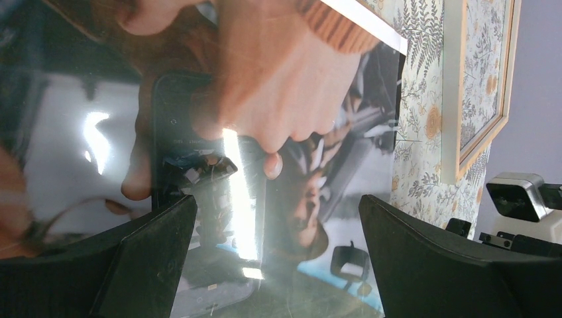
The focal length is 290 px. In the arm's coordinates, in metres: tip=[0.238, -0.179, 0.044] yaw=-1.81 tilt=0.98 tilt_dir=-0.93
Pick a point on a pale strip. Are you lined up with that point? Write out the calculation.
Pale strip: at (452, 99)
Going straight down, the gripper lands at: (240, 185)
Error right in the image ≈ 0.338 m
Error up in the image ≈ 0.060 m
Image right, in the arm's axes = (cos(yaw), sin(yaw)) = (cos(-1.81), sin(-1.81)) = (-0.237, -0.972)
Image up, in the arm's axes = (-sin(yaw), cos(yaw)) = (0.972, -0.237)
Move = error right * image right + error up * image up = 0.338 * (-0.237, -0.972) + 0.060 * (0.972, -0.237) = (-0.022, -0.343) m
Target = tip + move = (0.238, -0.179) + (-0.022, -0.343) = (0.216, -0.522) m
Length of the move = sqrt((-0.022)^2 + (-0.343)^2) = 0.344 m
Lined up (within 0.02 m)? 0.344 >= 0.02, so no
